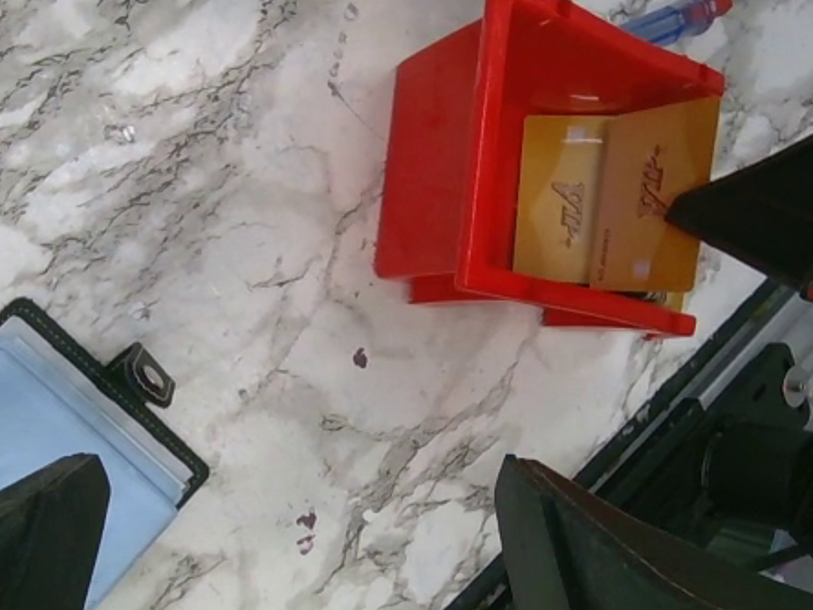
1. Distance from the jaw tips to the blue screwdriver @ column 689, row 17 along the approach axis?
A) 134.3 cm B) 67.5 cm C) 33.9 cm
C)
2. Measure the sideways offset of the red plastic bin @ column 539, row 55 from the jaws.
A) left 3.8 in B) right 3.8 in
B)
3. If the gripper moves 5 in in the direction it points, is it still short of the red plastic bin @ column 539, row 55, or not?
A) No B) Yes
B)
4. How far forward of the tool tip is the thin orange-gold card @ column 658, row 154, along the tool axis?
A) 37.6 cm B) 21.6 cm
B)
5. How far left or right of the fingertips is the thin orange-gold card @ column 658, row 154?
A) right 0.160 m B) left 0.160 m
A)
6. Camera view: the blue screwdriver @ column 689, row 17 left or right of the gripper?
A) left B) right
B)
